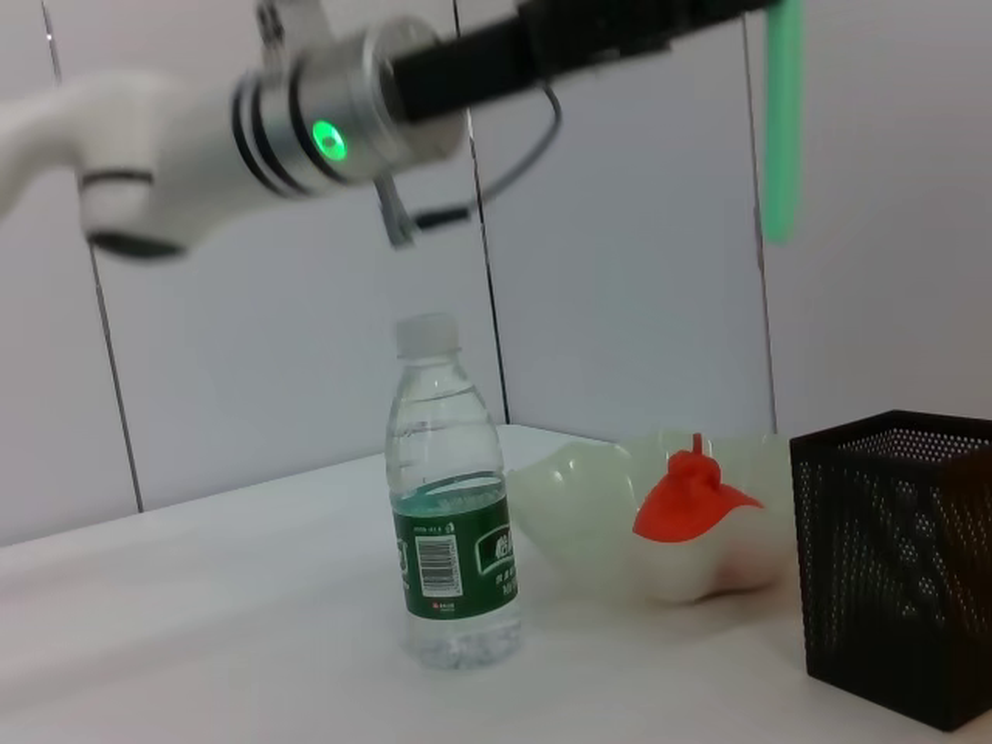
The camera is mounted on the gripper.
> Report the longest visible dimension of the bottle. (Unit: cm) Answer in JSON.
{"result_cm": 17.7}
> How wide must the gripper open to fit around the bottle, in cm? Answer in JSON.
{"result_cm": 5.7}
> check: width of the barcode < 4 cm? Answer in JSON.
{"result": true}
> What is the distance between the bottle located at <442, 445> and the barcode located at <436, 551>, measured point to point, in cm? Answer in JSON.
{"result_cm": 5.2}
